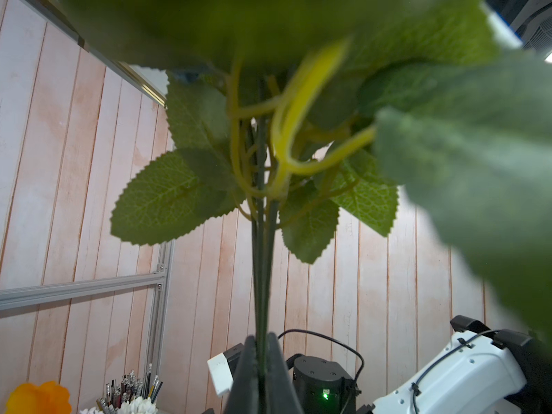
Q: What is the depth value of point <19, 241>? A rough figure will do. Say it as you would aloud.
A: forty-four centimetres
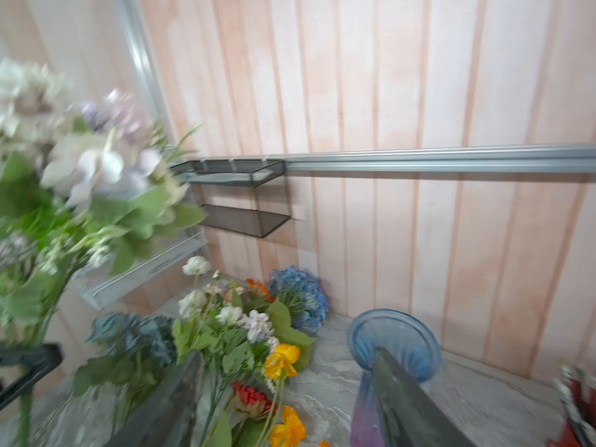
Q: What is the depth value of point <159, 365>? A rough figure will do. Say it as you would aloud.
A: fifty centimetres
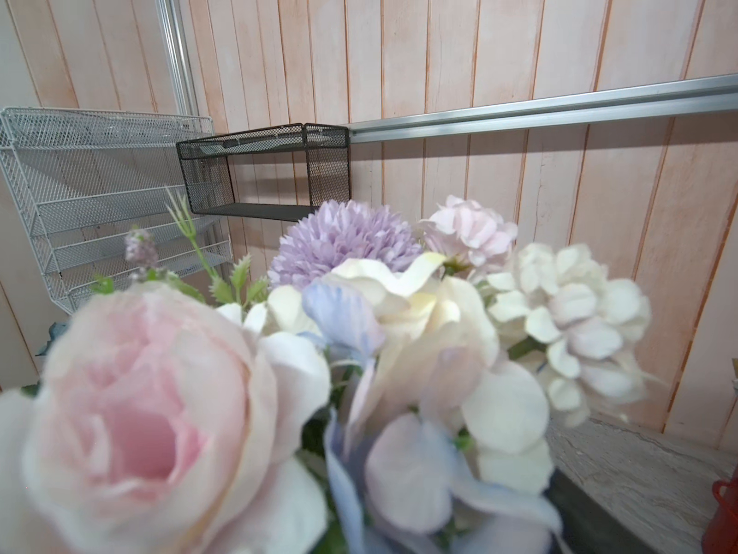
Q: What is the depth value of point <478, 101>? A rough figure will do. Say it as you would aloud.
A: forty-five centimetres
